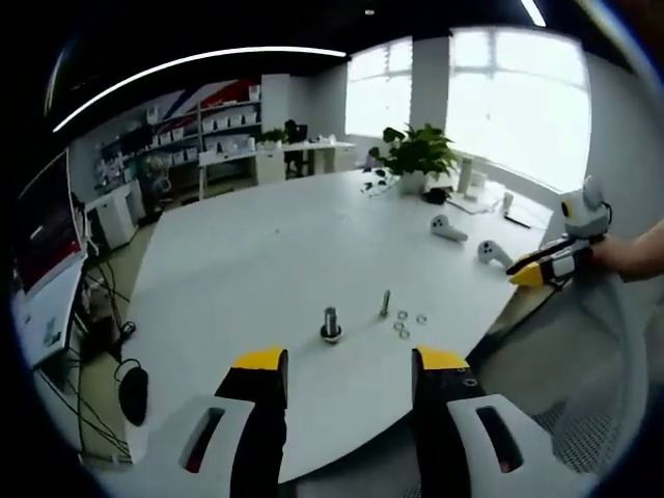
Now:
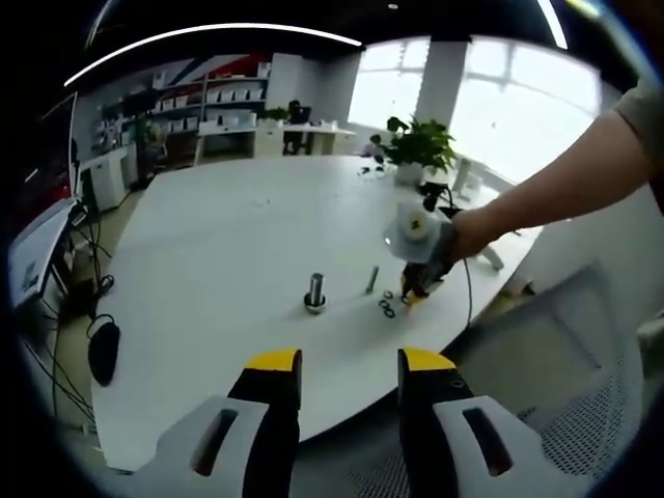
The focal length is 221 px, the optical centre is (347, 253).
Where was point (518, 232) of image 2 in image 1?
[527, 225]
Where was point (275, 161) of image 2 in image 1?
[279, 186]
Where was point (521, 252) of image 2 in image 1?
[532, 248]
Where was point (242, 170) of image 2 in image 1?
[247, 200]
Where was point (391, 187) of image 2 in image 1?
[396, 199]
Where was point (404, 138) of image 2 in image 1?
[402, 147]
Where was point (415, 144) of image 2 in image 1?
[414, 152]
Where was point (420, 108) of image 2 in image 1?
[414, 110]
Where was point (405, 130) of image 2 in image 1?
[401, 139]
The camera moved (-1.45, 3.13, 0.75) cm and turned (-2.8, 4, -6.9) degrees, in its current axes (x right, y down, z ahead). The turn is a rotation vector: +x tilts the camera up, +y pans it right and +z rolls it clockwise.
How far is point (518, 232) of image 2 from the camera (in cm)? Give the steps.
In image 1: (527, 225)
Lens distortion: too large to triangulate
Estimated depth ~ 89.5 cm
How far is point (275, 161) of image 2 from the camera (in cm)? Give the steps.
In image 1: (279, 186)
Lens distortion: too large to triangulate
Estimated depth ~ 103.8 cm
